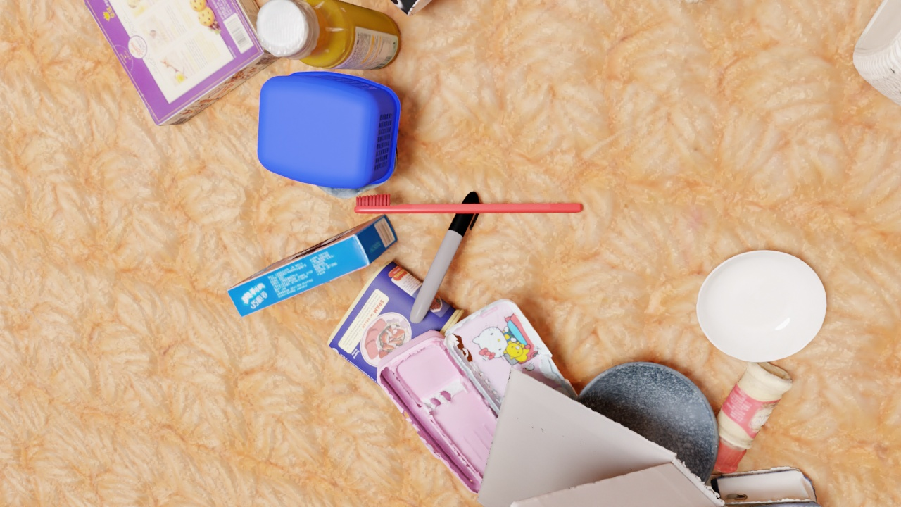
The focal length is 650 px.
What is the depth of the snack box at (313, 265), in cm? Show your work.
Edges: (233, 304), (394, 231)
Physical span ≈ 17.5 cm
Span in the image = √((394 − 233)² + (304 − 231)²) = 177 px
Distance from the camera = focal length × physical span / span in the image = 650 × 17.5 / 177 = 64.3 cm
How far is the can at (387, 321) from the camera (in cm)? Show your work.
Edges: (421, 281), (355, 367)
Physical span ≈ 11.0 cm
Span in the image = √((421 − 355)² + (367 − 281)²) = 108 px
Distance from the camera = focal length × physical span / span in the image = 650 × 11.0 / 108 = 66.2 cm
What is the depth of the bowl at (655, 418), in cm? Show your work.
Edges: (589, 382), (715, 463)
Physical span ≈ 14.2 cm
Span in the image = √((715 − 589)² + (463 − 382)²) = 150 px
Distance from the camera = focal length × physical span / span in the image = 650 × 14.2 / 150 = 61.5 cm
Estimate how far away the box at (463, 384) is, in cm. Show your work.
Edges: (381, 360), (479, 490)
Physical span ≈ 15.9 cm
Span in the image = √((479 − 381)² + (490 − 360)²) = 163 px
Distance from the camera = focal length × physical span / span in the image = 650 × 15.9 / 163 = 63.4 cm
